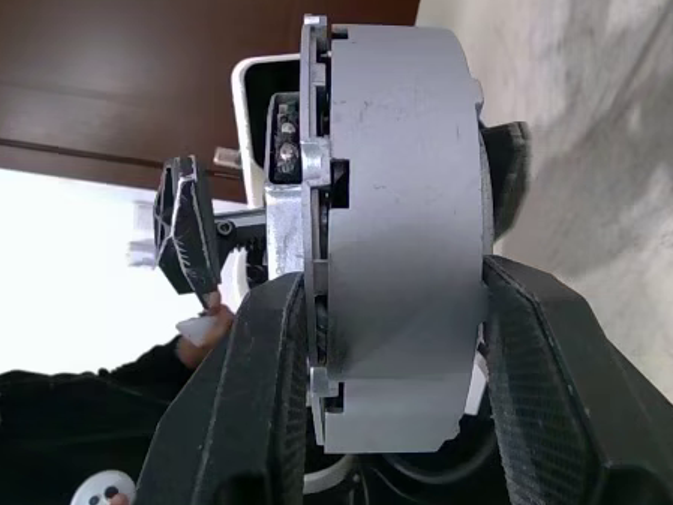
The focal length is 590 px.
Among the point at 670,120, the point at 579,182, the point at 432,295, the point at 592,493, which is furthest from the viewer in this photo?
the point at 579,182

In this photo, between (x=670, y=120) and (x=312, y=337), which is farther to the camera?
(x=670, y=120)

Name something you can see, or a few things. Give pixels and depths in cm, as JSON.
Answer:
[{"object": "housing", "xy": [397, 230], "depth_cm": 9.3}]

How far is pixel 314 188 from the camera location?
0.315 ft

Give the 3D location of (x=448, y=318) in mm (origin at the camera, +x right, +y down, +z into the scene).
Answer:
(18, 11, 96)

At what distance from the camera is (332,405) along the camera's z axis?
4.28 inches

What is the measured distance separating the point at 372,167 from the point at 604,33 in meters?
0.211

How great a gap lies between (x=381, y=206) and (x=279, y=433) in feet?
0.137

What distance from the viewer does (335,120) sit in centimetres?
9.8

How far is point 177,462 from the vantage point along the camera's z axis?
0.062m

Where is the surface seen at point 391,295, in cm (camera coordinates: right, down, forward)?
(0.9, 0.7, 9.4)

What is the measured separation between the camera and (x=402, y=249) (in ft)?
0.306

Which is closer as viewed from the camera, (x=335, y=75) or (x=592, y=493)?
(x=592, y=493)

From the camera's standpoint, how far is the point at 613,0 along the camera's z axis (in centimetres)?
24.8

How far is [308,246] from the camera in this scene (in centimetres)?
9.5

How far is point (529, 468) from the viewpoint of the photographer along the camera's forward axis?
2.97 inches
